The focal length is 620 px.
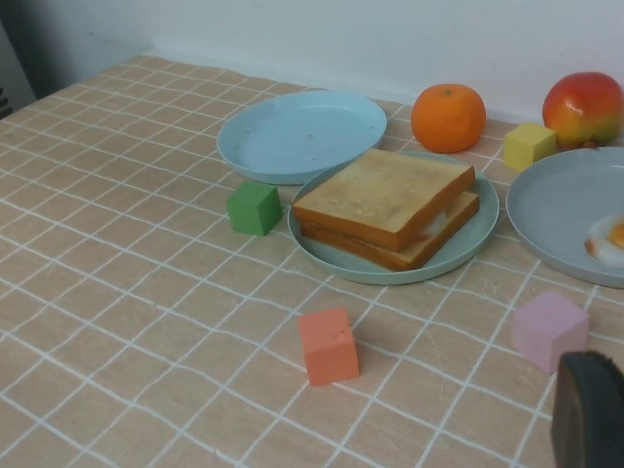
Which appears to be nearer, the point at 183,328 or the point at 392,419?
the point at 392,419

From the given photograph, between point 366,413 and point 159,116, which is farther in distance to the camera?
point 159,116

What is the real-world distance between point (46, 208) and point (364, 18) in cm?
40.8

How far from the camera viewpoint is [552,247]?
19.27 inches

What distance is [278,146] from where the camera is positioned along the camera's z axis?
69.3cm

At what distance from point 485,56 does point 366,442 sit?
460mm

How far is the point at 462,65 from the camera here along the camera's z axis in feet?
2.259

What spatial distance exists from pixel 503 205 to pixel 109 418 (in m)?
0.366

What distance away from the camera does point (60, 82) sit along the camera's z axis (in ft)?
3.971

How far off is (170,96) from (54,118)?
14.6cm

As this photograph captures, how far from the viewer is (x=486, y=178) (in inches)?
21.69

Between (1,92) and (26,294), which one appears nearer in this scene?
(26,294)

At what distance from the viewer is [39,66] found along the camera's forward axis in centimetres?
122.1

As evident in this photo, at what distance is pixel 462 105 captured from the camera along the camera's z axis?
609 mm

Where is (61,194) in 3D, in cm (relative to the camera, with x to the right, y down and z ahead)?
(-26.0, -4.1, 67.8)

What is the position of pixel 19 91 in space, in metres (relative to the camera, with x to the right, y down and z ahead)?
(-0.491, -0.240, 1.107)

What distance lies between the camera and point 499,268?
1.589ft

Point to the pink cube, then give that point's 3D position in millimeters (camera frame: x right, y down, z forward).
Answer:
(548, 329), at (151, 61, 382)
